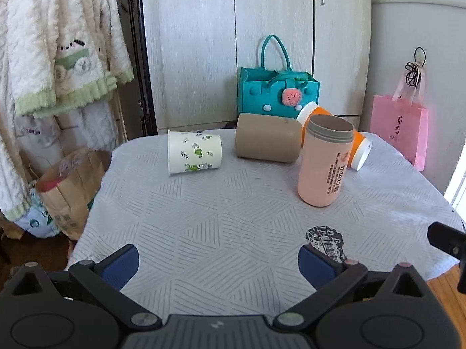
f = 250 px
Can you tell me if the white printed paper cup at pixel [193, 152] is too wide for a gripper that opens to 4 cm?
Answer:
Yes
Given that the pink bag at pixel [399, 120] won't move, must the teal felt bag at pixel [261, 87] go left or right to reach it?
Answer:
right
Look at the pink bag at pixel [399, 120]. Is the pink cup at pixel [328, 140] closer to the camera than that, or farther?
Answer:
closer
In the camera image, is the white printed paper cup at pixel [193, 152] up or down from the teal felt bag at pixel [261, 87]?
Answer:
down
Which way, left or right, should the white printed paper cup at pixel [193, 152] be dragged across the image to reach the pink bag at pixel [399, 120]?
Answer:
right
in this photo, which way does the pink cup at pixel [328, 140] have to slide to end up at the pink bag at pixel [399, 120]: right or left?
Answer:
right
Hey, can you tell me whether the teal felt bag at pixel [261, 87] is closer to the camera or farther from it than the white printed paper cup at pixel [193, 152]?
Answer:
farther
